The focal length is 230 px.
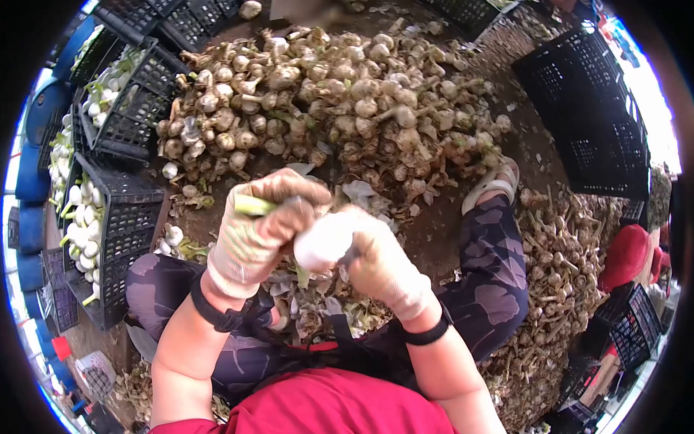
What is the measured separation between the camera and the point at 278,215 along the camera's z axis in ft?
0.523

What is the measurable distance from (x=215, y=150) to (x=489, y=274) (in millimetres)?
647

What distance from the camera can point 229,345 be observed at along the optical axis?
0.848ft

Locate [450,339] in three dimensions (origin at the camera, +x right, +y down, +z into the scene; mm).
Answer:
(124, 144, 218)

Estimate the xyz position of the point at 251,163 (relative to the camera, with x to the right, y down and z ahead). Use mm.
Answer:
(-256, -147, 558)

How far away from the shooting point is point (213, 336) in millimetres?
189

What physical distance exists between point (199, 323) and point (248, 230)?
0.121m

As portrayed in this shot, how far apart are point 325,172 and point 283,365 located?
43.9 cm

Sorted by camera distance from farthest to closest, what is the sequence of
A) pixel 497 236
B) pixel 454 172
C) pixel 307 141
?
pixel 454 172
pixel 307 141
pixel 497 236

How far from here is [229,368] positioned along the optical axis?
0.827 ft

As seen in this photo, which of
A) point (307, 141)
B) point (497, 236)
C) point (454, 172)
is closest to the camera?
point (497, 236)

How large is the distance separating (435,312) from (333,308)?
1.124ft

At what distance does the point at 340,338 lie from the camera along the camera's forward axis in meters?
0.354

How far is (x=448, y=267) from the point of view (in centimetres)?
58.8

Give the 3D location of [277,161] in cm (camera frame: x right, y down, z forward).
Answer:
(-18.5, -15.2, 57.4)

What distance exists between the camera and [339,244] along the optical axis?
0.582 ft

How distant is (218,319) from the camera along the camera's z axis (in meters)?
0.184

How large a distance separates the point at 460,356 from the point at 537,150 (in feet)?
2.580

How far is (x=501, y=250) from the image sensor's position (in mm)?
342

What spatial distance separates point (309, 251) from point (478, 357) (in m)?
0.306

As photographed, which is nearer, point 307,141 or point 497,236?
point 497,236
